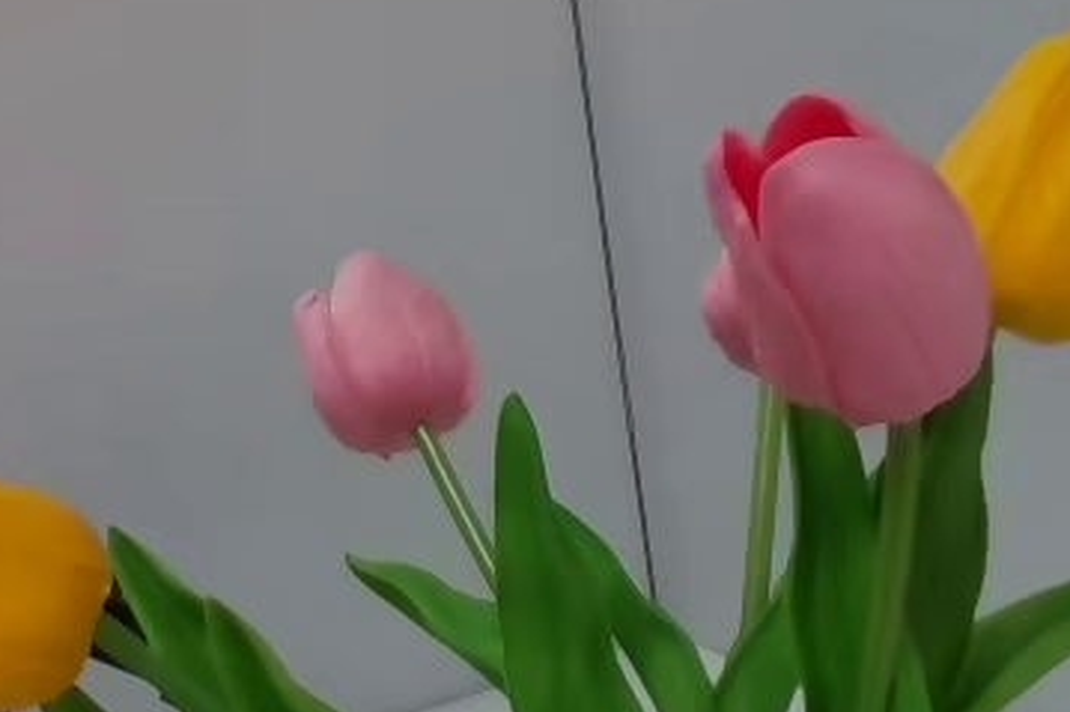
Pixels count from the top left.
How wide do my fingers need to spread to hold the pink-budded tulip at <844, 290>?
Answer: 3.3cm.
Work out how far the pink-budded tulip at <844, 290> is from the camera's viewpoint.
Answer: 24.3cm.
